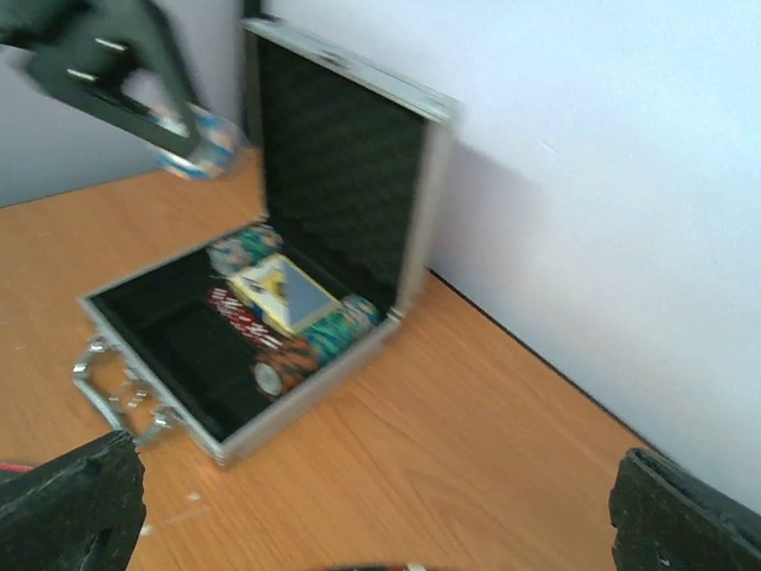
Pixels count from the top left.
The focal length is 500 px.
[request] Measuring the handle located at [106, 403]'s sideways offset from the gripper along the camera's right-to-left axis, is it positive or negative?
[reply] positive
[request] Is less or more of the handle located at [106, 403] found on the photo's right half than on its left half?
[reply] less
